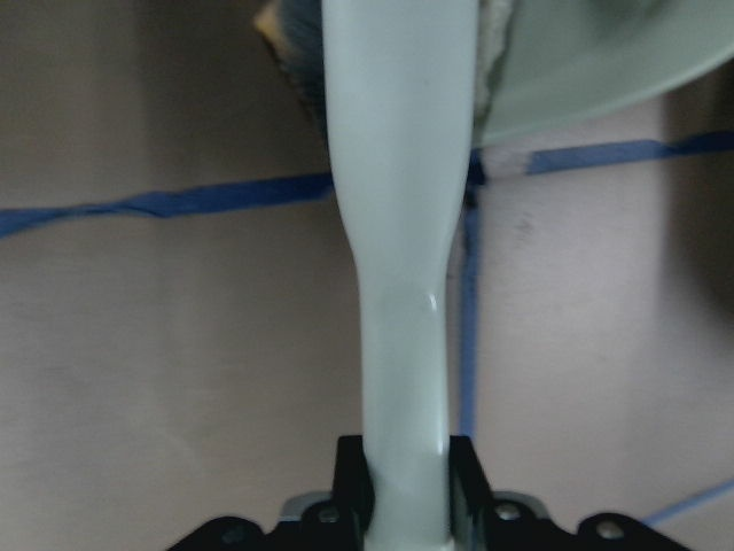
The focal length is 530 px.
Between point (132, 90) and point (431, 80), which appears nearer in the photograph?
point (431, 80)

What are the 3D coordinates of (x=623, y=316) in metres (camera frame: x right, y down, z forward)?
(0.134, 0.020, 0.282)

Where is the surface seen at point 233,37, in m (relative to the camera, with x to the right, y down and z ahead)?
(-0.046, -0.081, 0.180)

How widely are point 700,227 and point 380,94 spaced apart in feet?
0.778

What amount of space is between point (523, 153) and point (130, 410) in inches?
7.57

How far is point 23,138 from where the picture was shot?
0.166m

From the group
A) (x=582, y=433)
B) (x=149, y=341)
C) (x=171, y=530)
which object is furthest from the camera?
(x=582, y=433)

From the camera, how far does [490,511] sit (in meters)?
0.114

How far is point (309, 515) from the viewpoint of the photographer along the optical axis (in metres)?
0.113

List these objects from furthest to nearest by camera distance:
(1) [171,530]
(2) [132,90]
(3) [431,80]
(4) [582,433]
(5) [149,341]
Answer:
1. (4) [582,433]
2. (1) [171,530]
3. (5) [149,341]
4. (2) [132,90]
5. (3) [431,80]

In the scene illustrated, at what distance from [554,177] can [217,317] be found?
16.0 cm

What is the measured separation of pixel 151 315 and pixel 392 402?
0.105 m

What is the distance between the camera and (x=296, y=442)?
0.231 metres

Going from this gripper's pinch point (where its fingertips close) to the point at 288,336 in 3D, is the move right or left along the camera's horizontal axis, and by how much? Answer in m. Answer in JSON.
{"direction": "left", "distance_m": 0.046}

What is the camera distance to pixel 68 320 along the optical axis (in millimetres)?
185

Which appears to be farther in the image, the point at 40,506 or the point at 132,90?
the point at 40,506

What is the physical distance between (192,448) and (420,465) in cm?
11.6

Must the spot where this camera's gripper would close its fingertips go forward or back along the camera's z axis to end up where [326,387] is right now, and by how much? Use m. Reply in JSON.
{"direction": "forward", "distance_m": 0.068}

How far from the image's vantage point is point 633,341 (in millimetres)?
290

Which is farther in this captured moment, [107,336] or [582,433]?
[582,433]

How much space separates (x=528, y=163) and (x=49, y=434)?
0.719 feet

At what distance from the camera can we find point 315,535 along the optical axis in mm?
106

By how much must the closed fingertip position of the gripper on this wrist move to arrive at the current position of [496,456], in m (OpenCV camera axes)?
(0.053, 0.035, 0.115)

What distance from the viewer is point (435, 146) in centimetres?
12.9

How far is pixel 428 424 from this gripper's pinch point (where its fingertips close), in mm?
30

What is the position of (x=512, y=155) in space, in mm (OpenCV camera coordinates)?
(62, -53, 232)

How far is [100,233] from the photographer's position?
182 mm
